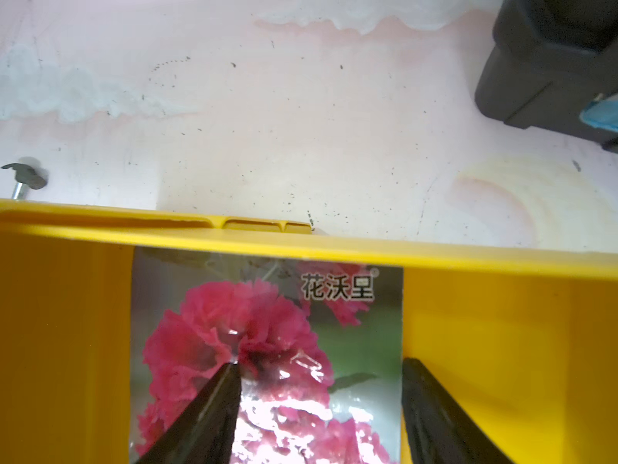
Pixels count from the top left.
> Is the gap between the camera and the point at (401, 416) smaller than 0.06 m?
no
> So which is further, the point at (437, 127) or the point at (262, 432)?
point at (437, 127)
> Now find how far the point at (437, 127) is from the point at (132, 123). Give it in m. Just the number.
0.350
> farther from camera: the point at (132, 123) or the point at (444, 134)?
point at (132, 123)
> How much distance separates the camera from the point at (500, 33), in m? Just the number.
0.127
> What's the depth of the point at (345, 151) in this frame, in m? Just the number.
0.251
